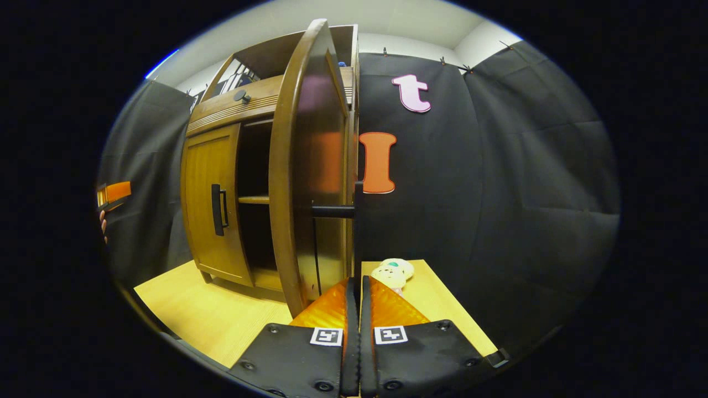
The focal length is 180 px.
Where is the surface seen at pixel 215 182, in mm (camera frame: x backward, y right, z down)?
(-370, -381, -64)

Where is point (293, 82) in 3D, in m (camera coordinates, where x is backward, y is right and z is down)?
(-0.087, -0.041, -0.092)

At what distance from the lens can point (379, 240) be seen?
31.10 inches

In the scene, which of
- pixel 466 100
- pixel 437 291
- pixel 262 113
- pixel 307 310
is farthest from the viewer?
pixel 466 100

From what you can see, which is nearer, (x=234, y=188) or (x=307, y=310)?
(x=307, y=310)

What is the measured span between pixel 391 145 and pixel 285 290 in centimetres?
75.6

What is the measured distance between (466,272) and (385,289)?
3.096ft

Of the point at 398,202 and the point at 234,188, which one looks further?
the point at 398,202

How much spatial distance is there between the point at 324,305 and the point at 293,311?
0.037 meters

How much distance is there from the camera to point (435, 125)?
2.330 ft

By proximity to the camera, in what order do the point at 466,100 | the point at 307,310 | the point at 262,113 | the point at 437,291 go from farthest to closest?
the point at 466,100
the point at 437,291
the point at 262,113
the point at 307,310

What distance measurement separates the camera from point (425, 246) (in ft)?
2.554

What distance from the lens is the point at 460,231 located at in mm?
749

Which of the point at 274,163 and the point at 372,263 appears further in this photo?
the point at 372,263

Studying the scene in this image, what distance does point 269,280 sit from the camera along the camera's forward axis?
0.418 meters

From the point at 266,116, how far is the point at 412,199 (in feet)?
2.183

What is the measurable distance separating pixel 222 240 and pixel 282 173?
0.465 m

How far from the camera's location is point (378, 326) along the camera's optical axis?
0.067 m

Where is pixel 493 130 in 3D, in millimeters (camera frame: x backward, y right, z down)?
(-628, 708, -424)

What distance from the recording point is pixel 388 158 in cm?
74.0

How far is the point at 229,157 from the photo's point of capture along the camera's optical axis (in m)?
0.360

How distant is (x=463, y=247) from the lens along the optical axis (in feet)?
2.471

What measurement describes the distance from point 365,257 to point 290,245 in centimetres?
75.9
